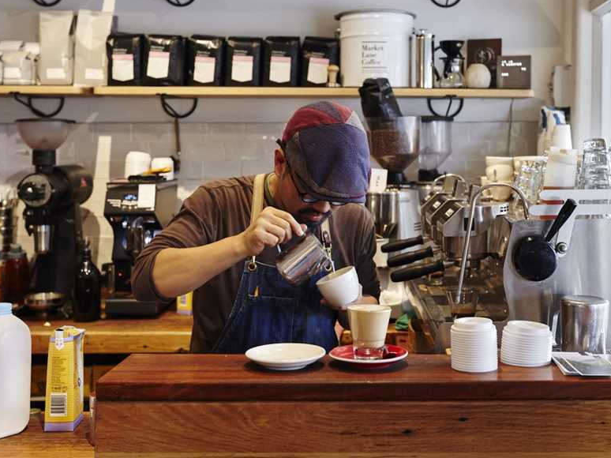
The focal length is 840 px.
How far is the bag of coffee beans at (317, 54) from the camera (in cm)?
377.3
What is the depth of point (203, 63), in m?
3.775
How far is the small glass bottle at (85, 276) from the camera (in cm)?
345.1
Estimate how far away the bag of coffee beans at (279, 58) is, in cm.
376.4
